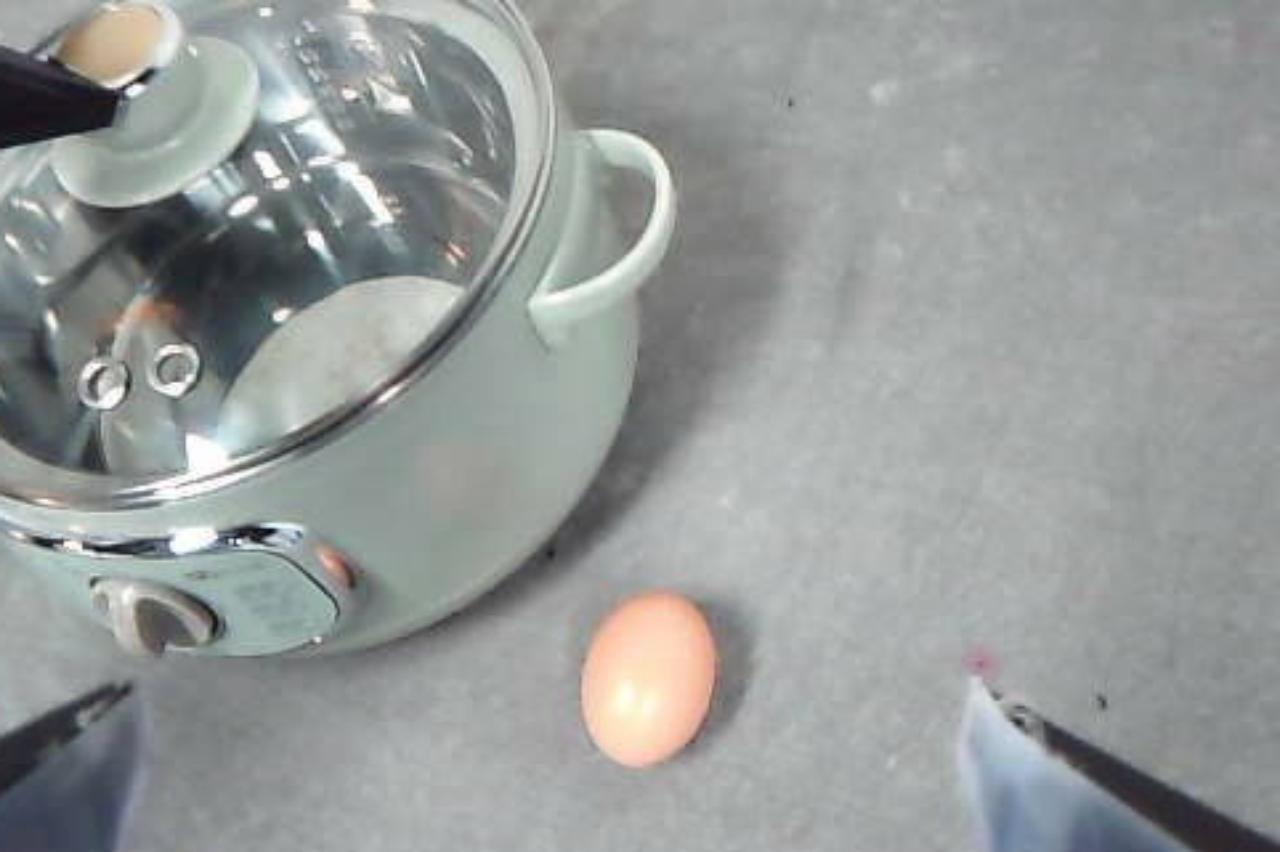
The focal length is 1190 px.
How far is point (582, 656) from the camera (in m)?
0.43
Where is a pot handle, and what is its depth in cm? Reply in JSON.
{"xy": [553, 309], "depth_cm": 35.8}
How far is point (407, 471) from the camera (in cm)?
35.5
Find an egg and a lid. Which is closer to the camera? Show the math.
Egg: pixel (649, 675), depth ≈ 38.0 cm
Lid: pixel (136, 309), depth ≈ 46.5 cm
Comparison: 38.0 < 46.5
Closer to the camera: egg
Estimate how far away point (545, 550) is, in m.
0.45
